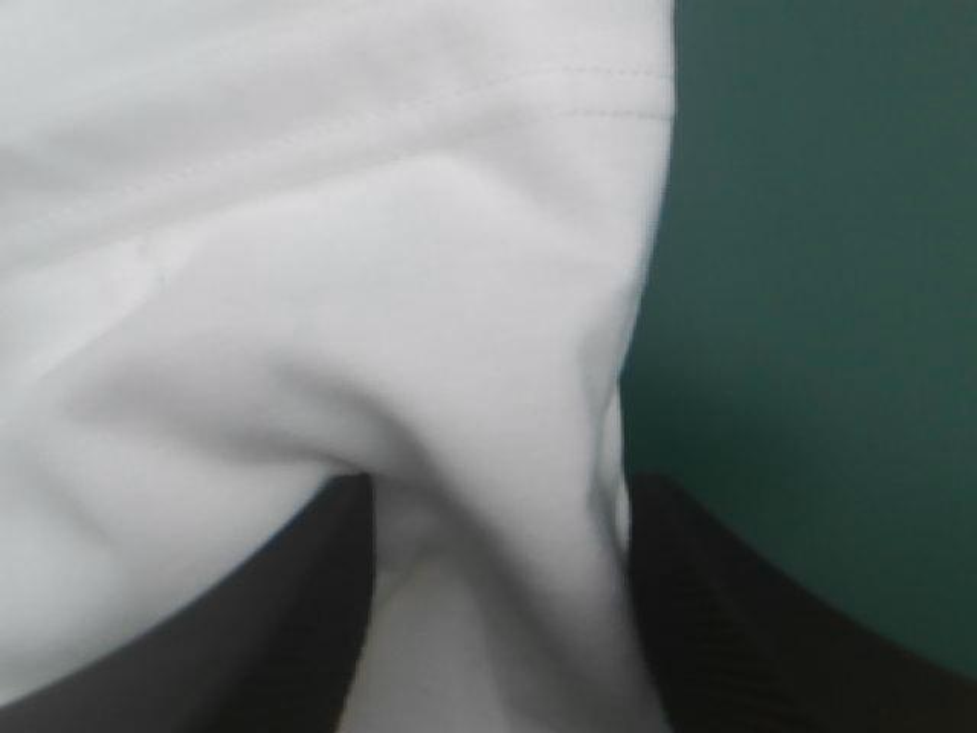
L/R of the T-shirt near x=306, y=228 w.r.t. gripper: left
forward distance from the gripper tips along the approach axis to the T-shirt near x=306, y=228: 0.02 meters
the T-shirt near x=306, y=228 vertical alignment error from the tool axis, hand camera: up by 0.04 meters
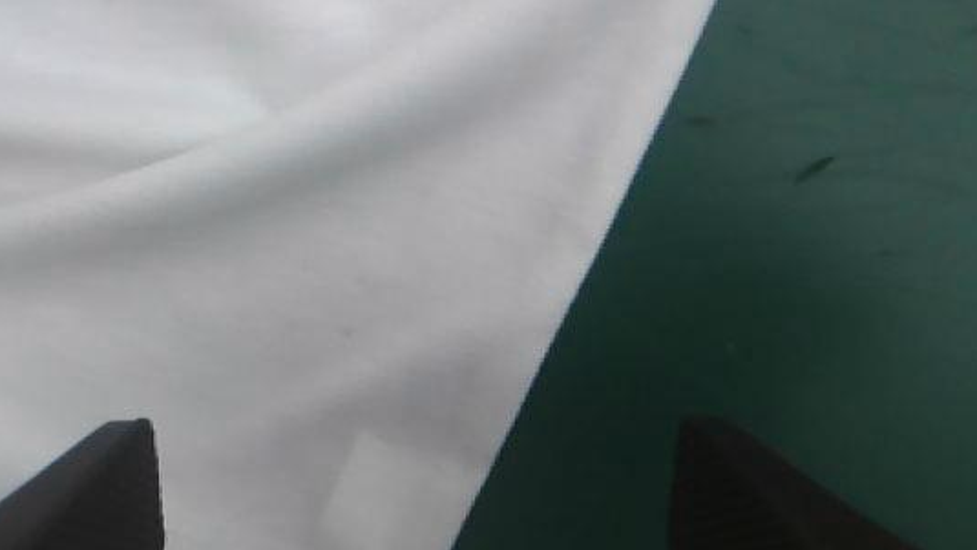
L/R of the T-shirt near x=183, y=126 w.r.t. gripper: left
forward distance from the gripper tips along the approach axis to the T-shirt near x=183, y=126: 0.05 meters
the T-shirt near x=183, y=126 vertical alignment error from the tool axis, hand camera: up by 0.04 meters
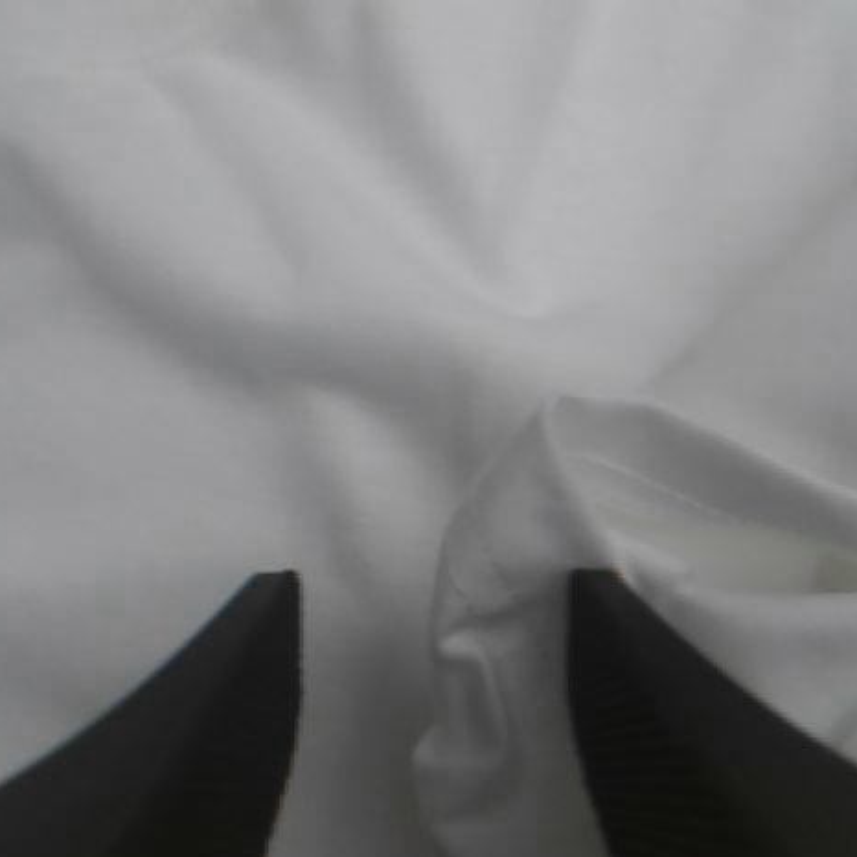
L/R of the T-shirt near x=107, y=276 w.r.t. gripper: left
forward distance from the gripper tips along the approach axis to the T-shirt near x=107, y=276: 0.09 meters
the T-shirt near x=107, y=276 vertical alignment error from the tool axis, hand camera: up by 0.03 meters
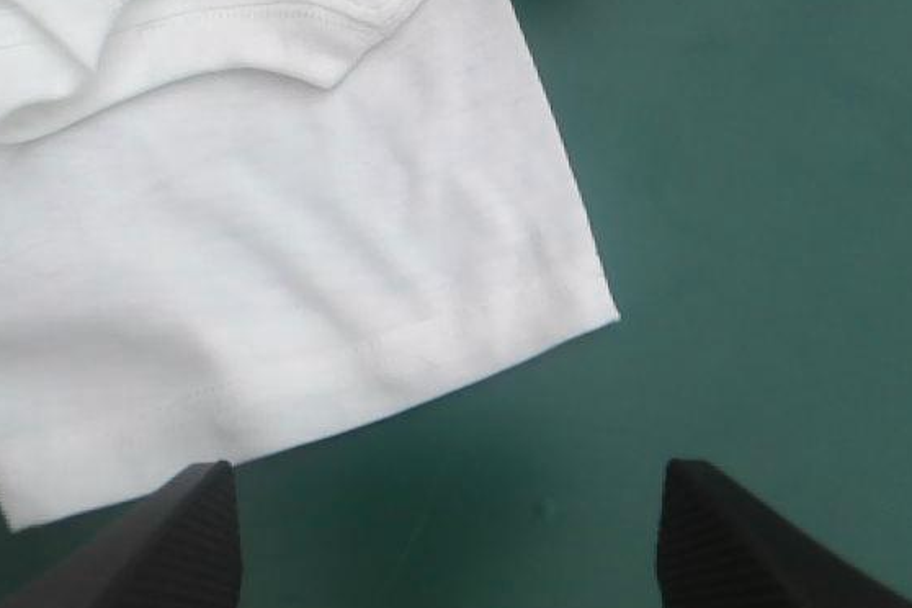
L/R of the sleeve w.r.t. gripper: left
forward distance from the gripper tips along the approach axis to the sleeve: 0.12 meters
